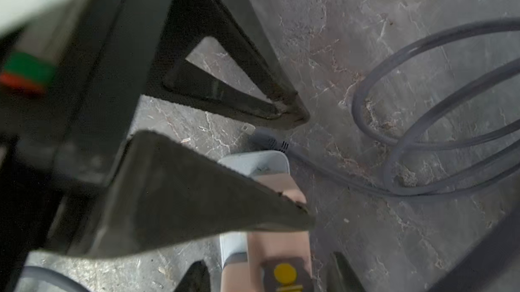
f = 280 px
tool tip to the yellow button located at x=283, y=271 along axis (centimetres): 0.7
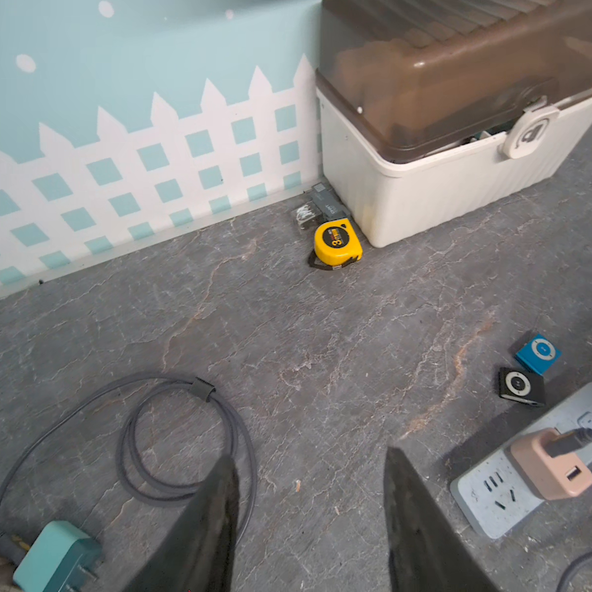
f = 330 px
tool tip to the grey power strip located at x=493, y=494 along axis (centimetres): 11.0
